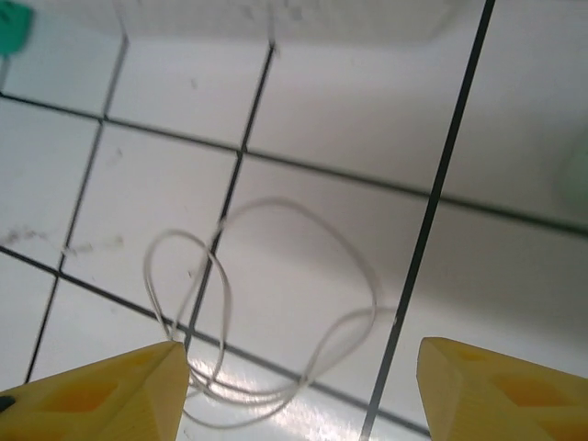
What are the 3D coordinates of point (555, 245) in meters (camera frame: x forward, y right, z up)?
(0.148, 0.107, -0.009)

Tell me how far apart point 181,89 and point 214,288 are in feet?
0.377

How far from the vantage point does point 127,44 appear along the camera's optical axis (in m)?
0.223

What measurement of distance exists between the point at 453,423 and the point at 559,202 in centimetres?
11.9

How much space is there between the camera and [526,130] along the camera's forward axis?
6.06 inches

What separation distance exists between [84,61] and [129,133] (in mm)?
65

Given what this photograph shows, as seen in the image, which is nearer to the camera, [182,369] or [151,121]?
[182,369]

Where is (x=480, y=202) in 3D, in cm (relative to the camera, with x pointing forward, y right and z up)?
(15.7, 8.1, 0.9)

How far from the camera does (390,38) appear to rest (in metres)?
0.167

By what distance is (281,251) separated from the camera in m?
0.182

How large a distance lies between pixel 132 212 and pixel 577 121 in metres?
0.224

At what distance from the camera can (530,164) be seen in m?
0.153

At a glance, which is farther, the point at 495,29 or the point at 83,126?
the point at 83,126

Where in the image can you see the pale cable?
(276,201)

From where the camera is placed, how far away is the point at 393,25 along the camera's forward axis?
6.13 inches

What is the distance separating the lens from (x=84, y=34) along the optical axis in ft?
0.768

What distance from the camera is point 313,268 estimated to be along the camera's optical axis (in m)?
0.177

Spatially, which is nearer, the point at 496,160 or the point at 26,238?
the point at 496,160
